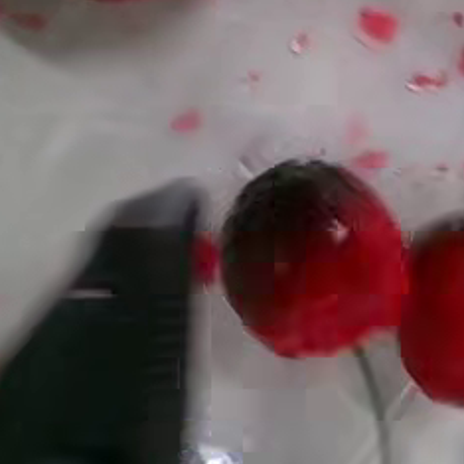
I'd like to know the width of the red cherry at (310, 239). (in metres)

Looks like 0.024 metres.

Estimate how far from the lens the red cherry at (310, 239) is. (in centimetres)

9.9 centimetres or so.

